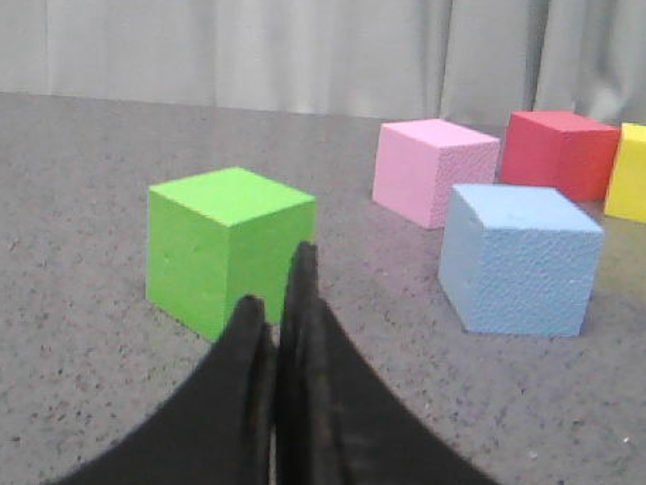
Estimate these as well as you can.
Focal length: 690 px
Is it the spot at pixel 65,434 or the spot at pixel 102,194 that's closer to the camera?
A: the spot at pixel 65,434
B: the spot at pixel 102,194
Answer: A
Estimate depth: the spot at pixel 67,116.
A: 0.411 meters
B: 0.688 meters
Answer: B
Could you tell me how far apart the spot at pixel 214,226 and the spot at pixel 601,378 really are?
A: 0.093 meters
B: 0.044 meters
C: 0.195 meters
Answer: C
